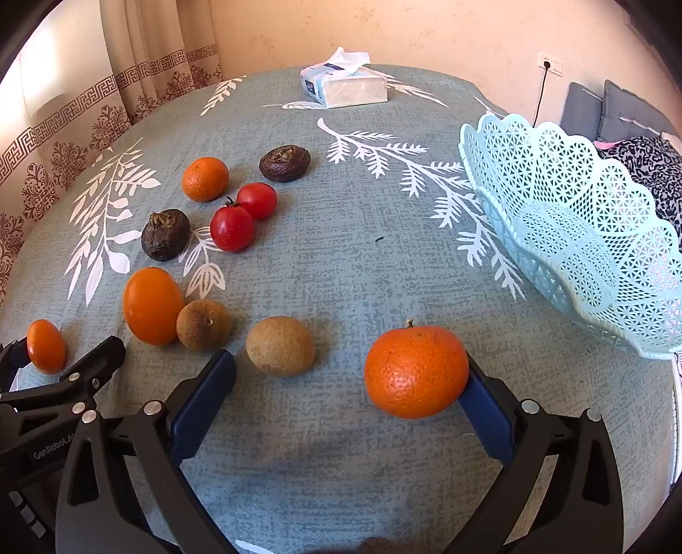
Operator: Pick the nearer of the worktop at (362, 264) and the tangerine at (416, 372).
Robot: The tangerine.
Operator: What is the depth value of the surface at (555, 191)?
Robot: Around 16.6cm.
Operator: How far back from the surface at (256, 449) is the surface at (267, 239) along the optical axis?
Robot: Around 7.4cm.
Operator: closer to camera: the surface at (356, 502) or the surface at (304, 255)?
Robot: The surface at (356, 502).
Operator: Checking: how far is the tangerine at (416, 372) from the worktop at (362, 264)?
Robot: Around 7.7cm.
Operator: Looking at this photo, what's the depth of the surface at (387, 393)?
Robot: Around 8.1cm.
